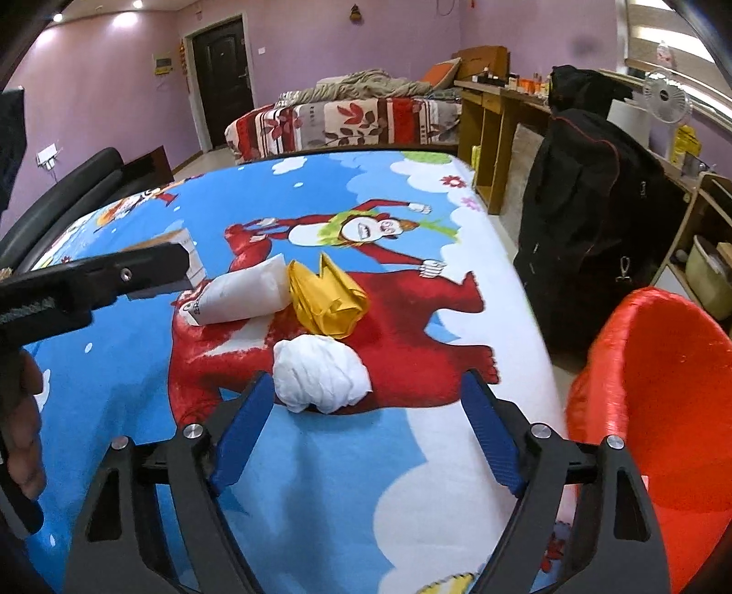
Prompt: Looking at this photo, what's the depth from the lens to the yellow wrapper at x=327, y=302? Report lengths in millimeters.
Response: The z-distance from the camera to the yellow wrapper at x=327, y=302 is 155 millimeters.

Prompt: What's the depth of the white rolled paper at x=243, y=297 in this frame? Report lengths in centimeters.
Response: The white rolled paper at x=243, y=297 lies at roughly 16.5 centimeters from the camera.

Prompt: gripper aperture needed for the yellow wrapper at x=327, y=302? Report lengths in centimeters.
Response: The yellow wrapper at x=327, y=302 has a width of 4.0 centimeters.

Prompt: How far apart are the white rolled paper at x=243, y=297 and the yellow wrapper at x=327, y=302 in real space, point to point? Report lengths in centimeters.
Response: The distance separating the white rolled paper at x=243, y=297 and the yellow wrapper at x=327, y=302 is roughly 5.7 centimeters.

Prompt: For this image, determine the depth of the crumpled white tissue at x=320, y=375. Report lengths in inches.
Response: Looking through the camera, the crumpled white tissue at x=320, y=375 is about 5.0 inches away.

